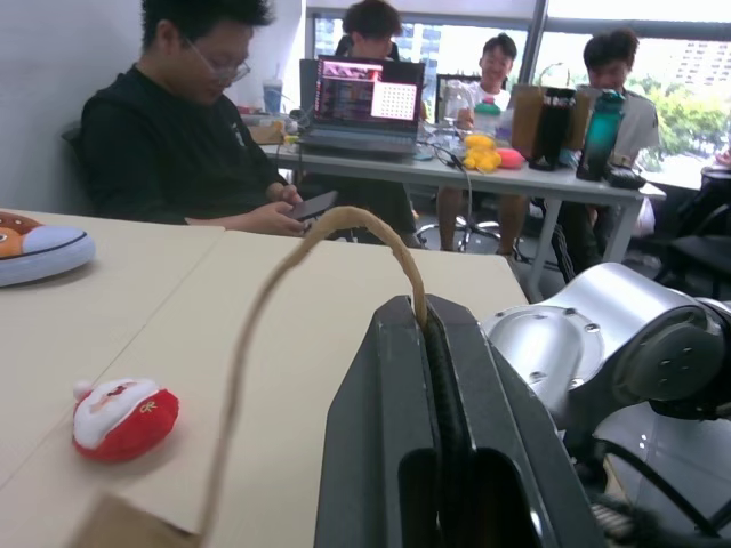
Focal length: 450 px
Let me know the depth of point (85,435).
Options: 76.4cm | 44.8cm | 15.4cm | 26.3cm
26.3cm
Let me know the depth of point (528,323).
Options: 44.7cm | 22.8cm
22.8cm
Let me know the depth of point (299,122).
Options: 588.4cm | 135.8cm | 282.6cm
135.8cm
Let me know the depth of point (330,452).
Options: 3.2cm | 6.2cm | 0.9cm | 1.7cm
6.2cm
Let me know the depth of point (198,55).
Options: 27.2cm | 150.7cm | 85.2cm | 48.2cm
85.2cm
